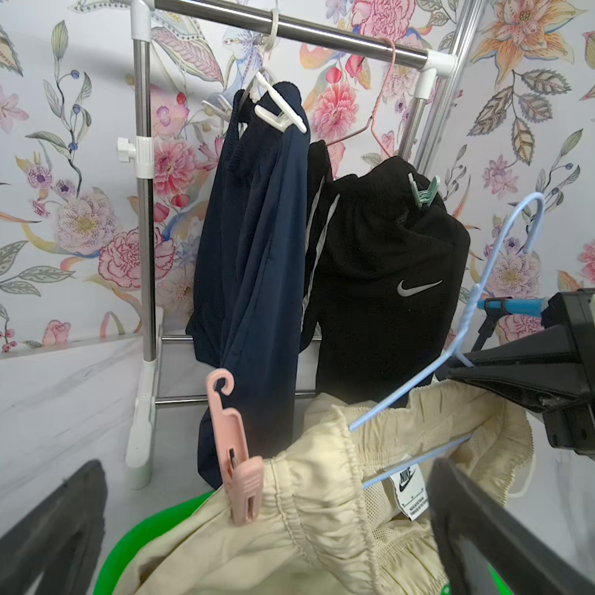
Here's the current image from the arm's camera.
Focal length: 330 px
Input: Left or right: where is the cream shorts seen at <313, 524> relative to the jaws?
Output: right
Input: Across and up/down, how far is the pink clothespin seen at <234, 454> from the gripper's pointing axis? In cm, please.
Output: 1.9 left, 7.0 down
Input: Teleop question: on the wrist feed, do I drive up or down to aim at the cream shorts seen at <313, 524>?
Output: down
